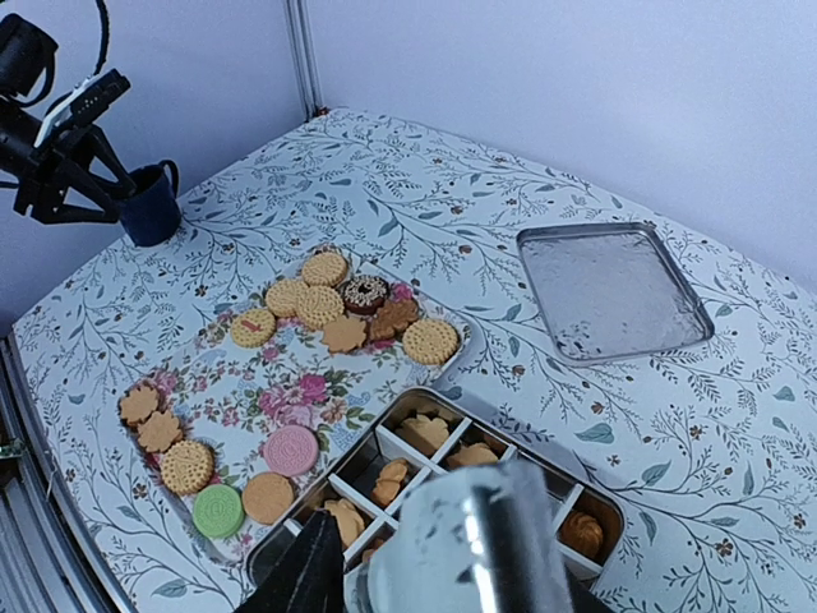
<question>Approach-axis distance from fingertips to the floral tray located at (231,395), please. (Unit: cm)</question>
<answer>23.3 centimeters.</answer>
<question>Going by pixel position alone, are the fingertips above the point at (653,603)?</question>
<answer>Yes.</answer>
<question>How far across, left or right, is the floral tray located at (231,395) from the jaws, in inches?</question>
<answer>6.3 inches to the left.</answer>
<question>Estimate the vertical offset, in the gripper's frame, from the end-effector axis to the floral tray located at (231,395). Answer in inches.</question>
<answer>5.6 inches down.</answer>
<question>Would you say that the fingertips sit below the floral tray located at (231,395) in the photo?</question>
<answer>Yes.</answer>
